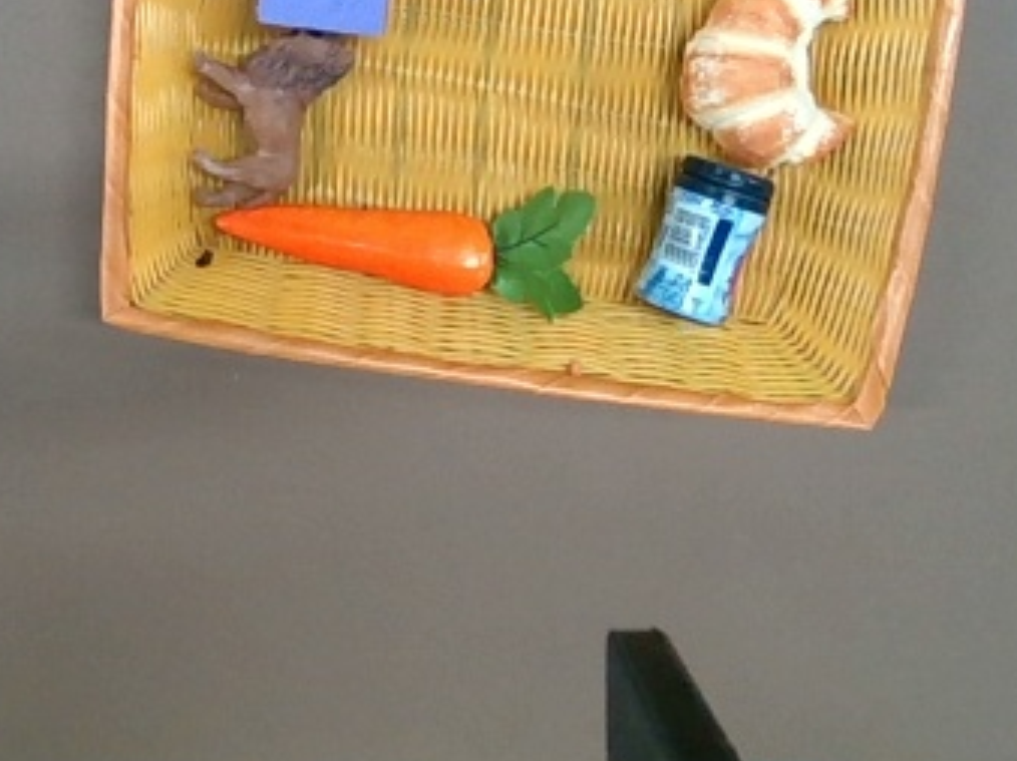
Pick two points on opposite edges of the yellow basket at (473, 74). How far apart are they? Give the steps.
Actual size ≈ 39.4 cm
Edges: (111, 26), (943, 137)
Apparent size = √((943 - 111)² + (137 - 26)²) = 839 px
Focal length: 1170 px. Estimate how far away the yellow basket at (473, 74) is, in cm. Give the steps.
Distance from the camera = focal length × actual size / apparent size = 1170 × 39.4 / 839 = 54.9 cm
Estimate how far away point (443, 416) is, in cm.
63.9
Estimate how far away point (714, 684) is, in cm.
66.2
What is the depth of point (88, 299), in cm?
63.2
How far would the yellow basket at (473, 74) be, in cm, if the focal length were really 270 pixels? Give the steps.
Distance from the camera = focal length × actual size / apparent size = 270 × 39.4 / 839 = 12.7 cm
